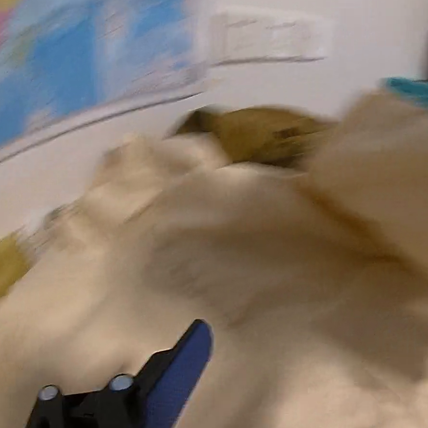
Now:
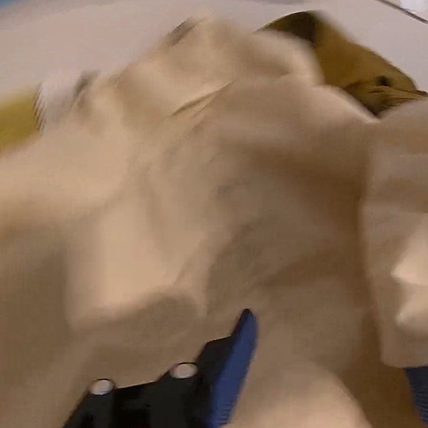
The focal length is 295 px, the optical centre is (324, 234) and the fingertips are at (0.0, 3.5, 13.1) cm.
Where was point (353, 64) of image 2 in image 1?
[253, 132]
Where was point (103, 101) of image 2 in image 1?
[72, 227]
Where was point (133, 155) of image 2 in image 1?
[106, 263]
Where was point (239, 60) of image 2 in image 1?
[161, 167]
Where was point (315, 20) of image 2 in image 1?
[204, 114]
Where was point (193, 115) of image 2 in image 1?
[141, 220]
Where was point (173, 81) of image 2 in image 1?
[119, 199]
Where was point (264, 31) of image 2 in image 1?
[171, 138]
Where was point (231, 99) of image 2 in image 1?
[165, 200]
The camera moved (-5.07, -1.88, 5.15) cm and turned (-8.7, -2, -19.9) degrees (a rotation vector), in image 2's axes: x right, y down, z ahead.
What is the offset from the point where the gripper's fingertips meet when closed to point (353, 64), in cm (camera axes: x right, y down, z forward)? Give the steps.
Same point in image 1: (253, 132)
Lens distortion: too large to triangulate
Estimated depth ≈ 25.4 cm
Right of the camera ≈ 2.9 cm
Down from the camera ≈ -16.7 cm
From the fingertips = (right, down, depth) − fingertips = (2.9, -16.7, 25.4) − (0.0, 3.5, 13.1) = (2.9, -20.2, 12.3) cm
Between the fingers? no
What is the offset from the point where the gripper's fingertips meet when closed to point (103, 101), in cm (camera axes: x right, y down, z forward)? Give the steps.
Same point in image 1: (72, 227)
Lens distortion: too large to triangulate
Estimated depth ≈ 19.5 cm
Right of the camera ≈ -20.5 cm
Down from the camera ≈ -12.4 cm
From the fingertips = (right, down, depth) − fingertips = (-20.5, -12.4, 19.5) − (0.0, 3.5, 13.1) = (-20.5, -15.9, 6.4) cm
Between the fingers? no
